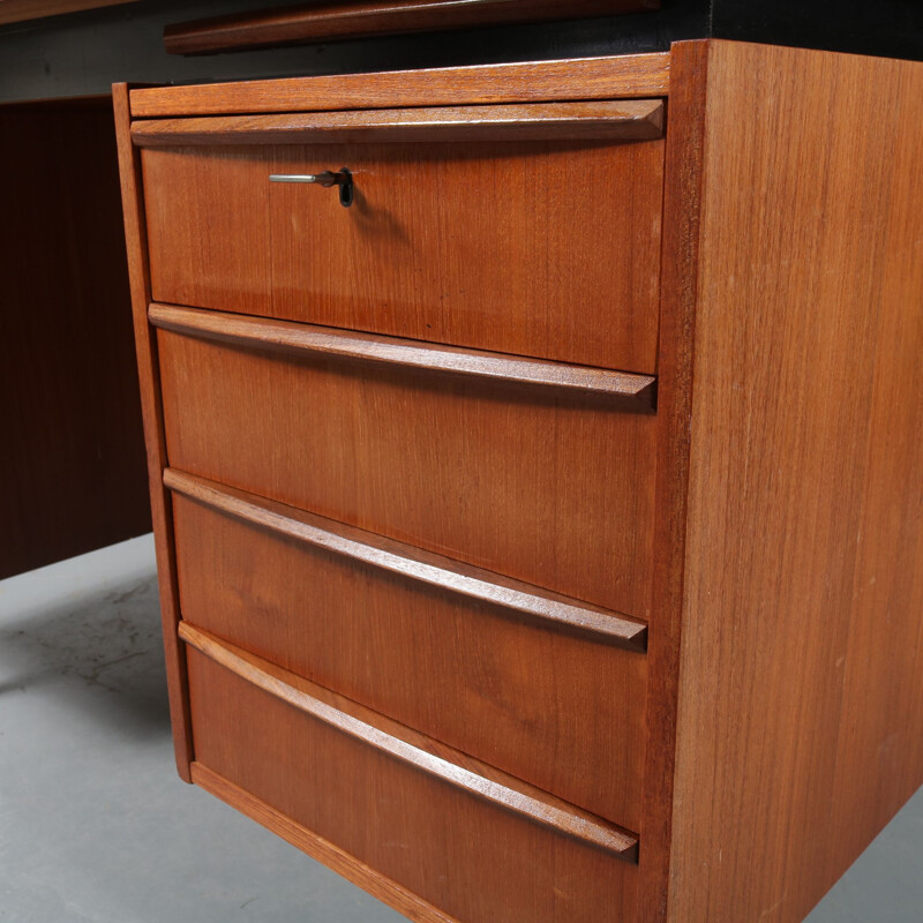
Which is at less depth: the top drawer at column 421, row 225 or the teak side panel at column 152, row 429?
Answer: the top drawer
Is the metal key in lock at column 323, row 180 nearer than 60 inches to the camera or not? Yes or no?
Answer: yes
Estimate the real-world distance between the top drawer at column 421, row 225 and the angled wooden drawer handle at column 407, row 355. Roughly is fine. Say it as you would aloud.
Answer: three inches
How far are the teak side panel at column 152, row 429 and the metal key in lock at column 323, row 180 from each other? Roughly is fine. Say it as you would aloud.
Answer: twelve inches
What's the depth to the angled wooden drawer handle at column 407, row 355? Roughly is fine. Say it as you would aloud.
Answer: forty inches
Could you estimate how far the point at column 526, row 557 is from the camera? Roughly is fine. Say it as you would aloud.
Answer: thirty-nine inches
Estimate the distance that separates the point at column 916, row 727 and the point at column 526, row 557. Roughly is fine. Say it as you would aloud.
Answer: eighteen inches
